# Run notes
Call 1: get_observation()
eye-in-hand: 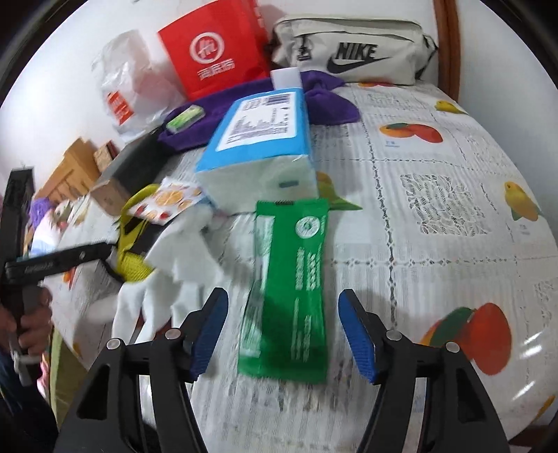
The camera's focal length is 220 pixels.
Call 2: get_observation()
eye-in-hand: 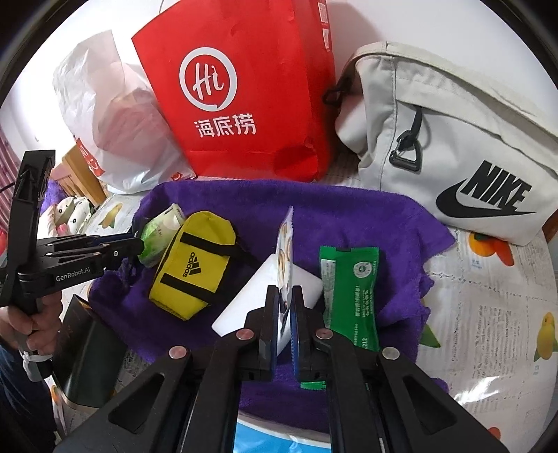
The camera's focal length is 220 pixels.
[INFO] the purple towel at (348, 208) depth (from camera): 0.209 meters
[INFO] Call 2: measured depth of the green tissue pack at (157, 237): 0.220 meters
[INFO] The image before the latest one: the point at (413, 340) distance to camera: 0.100 meters
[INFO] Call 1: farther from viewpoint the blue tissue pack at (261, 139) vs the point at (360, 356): The blue tissue pack at (261, 139)
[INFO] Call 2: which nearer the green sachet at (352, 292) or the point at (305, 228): The green sachet at (352, 292)
